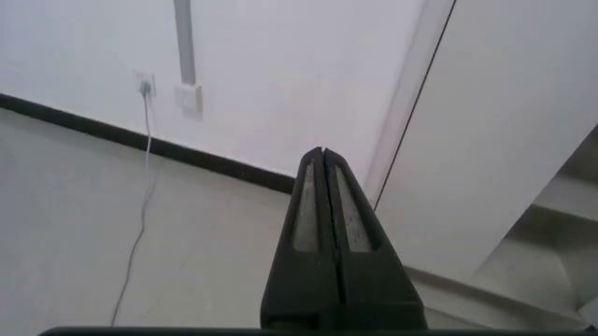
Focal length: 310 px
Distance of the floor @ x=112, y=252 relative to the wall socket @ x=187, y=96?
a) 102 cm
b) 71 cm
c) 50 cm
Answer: c
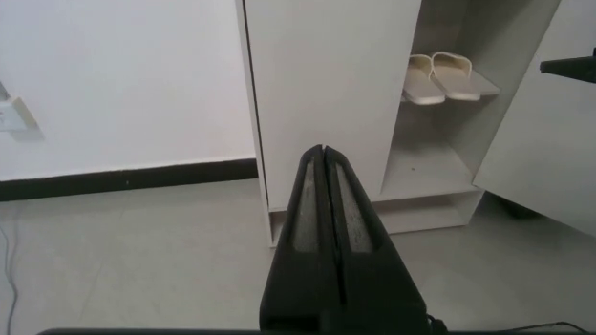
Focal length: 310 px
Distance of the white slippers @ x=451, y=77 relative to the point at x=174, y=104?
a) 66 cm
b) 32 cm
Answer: a
